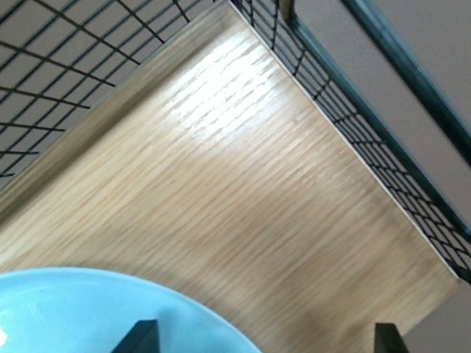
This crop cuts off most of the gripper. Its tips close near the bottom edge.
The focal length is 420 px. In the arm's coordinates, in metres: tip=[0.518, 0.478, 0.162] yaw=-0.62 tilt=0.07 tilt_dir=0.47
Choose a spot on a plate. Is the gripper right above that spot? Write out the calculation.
Plate: at (24, 327)
Where the gripper would land: (270, 330)
Error right in the image ≈ -0.087 m
Error up in the image ≈ 0.010 m
Image right, in the arm's axes = (cos(yaw), sin(yaw)) = (cos(-0.62), sin(-0.62)) = (0.814, -0.581)
Image up, in the arm's axes = (-sin(yaw), cos(yaw)) = (0.581, 0.814)
Move = error right × image right + error up × image up = -0.087 × (0.814, -0.581) + 0.010 × (0.581, 0.814) = (-0.065, 0.059) m
New position = tip + move = (0.518, 0.478) + (-0.065, 0.059) = (0.453, 0.537) m
Distance to move = √((-0.065)² + 0.059²) = 0.088 m
Lined up (within 0.02 m)? 0.088 ≥ 0.02, so no
